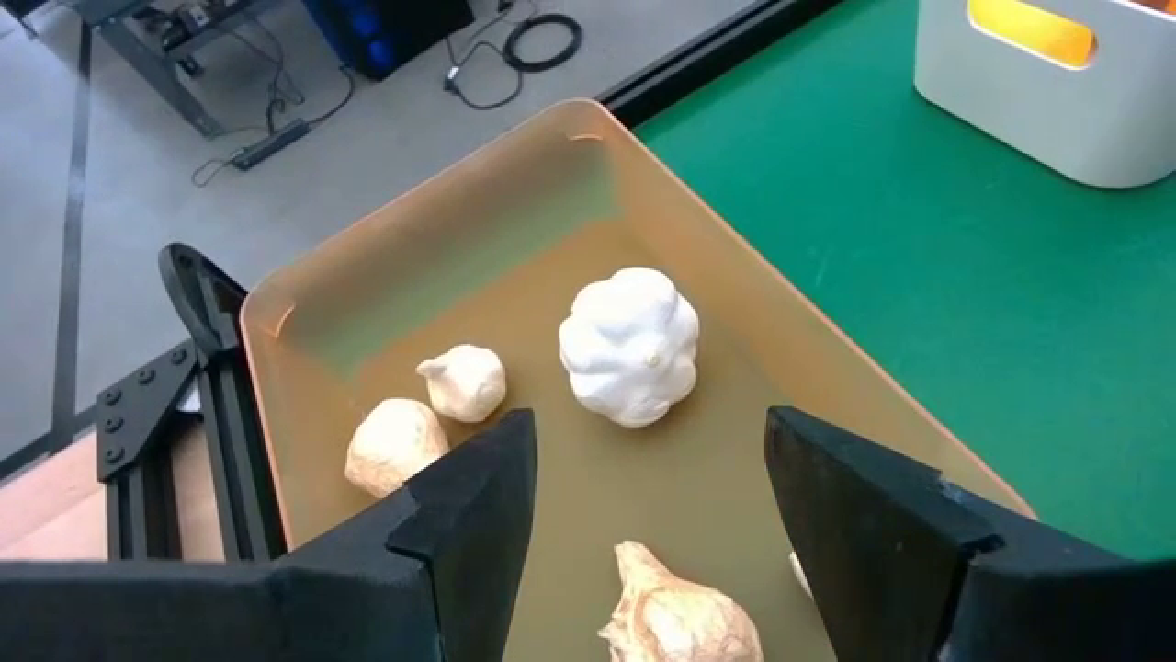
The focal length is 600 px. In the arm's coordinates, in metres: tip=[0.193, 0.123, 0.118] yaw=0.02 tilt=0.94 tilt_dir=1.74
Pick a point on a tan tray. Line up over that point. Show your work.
Tan tray: pixel (463, 267)
Where the gripper would land: (695, 581)
Error right in the picture ≈ -0.101 m
Error up in the picture ≈ 0.151 m
Picture right, in the arm's axes = (cos(yaw), sin(yaw)) = (cos(0.02), sin(0.02)) = (1.000, 0.020)
Picture up, in the arm's axes = (-sin(yaw), cos(yaw)) = (-0.020, 1.000)
Move = error right × picture right + error up × picture up = -0.101 × (1.000, 0.020) + 0.151 × (-0.020, 1.000) = (-0.104, 0.149) m
Target = tip + move = (0.193, 0.123) + (-0.104, 0.149) = (0.089, 0.272) m
Length of the move = √((-0.104)² + 0.149²) = 0.182 m
Lined up before the move (within 0.02 m)? 0.182 ≥ 0.02, so no
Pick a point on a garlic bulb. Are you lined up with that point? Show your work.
Garlic bulb: pixel (397, 442)
Where the gripper would land: (695, 581)
Error right in the picture ≈ -0.113 m
Error up in the picture ≈ 0.052 m
Picture right, in the arm's axes = (cos(yaw), sin(yaw)) = (cos(0.02), sin(0.02)) = (1.000, 0.020)
Picture up, in the arm's axes = (-sin(yaw), cos(yaw)) = (-0.020, 1.000)
Move = error right × picture right + error up × picture up = -0.113 × (1.000, 0.020) + 0.052 × (-0.020, 1.000) = (-0.114, 0.050) m
Target = tip + move = (0.193, 0.123) + (-0.114, 0.050) = (0.079, 0.173) m
Length of the move = √((-0.114)² + 0.050²) = 0.124 m
Lined up (within 0.02 m)? 0.124 ≥ 0.02, so no
